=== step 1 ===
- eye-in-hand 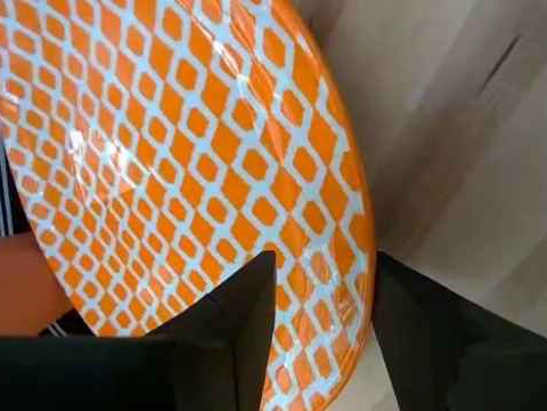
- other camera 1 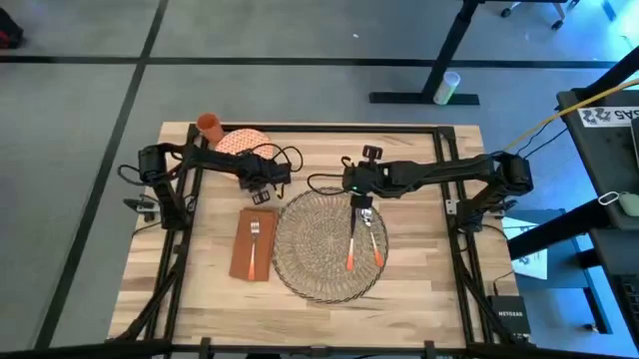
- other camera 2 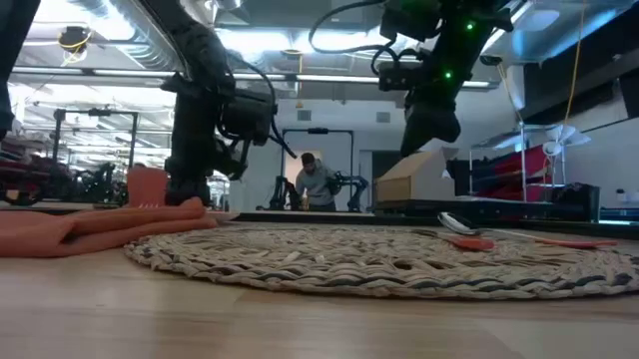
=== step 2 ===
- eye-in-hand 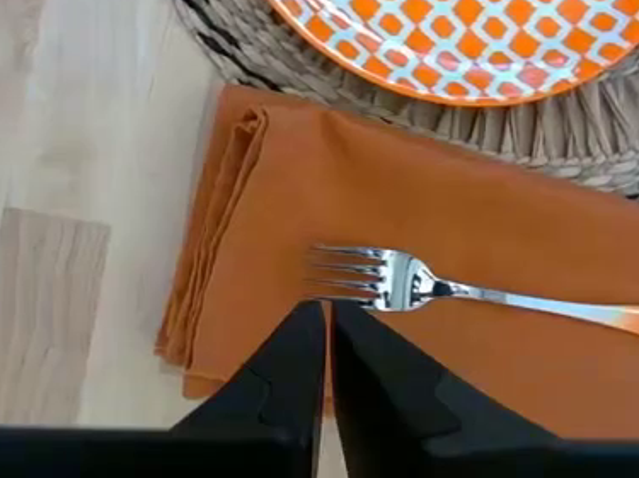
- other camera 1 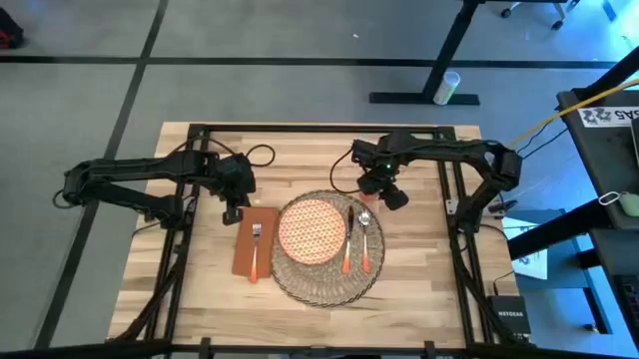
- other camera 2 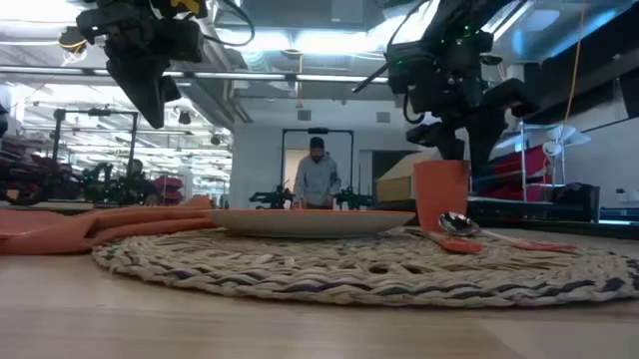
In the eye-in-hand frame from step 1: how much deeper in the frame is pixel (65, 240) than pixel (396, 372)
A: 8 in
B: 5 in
B
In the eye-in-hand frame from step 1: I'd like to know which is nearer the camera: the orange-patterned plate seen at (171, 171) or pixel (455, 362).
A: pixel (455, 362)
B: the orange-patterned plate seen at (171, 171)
A
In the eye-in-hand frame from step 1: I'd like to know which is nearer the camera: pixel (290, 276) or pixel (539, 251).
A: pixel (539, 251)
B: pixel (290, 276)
A
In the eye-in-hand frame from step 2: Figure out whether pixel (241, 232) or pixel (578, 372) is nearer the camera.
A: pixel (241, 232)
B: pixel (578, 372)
A
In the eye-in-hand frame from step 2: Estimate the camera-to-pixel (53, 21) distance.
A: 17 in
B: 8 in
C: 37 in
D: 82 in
B
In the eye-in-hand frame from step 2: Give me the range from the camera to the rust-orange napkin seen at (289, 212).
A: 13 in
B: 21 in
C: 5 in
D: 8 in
D
